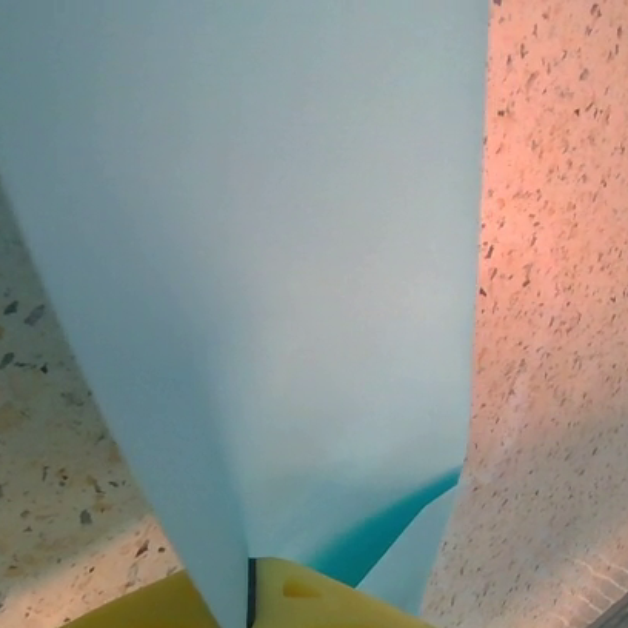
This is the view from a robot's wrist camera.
<question>Estimate the vertical offset, in the gripper frame, from the end-effector axis to the paper seen at [242, 231]. (in cm) Answer in JSON. Use signs: + is up.</question>
<answer>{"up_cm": 4.9}</answer>
<question>camera to the paper seen at [242, 231] distance pls
(in cm) Answer in JSON.</question>
<answer>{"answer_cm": 9.6}</answer>
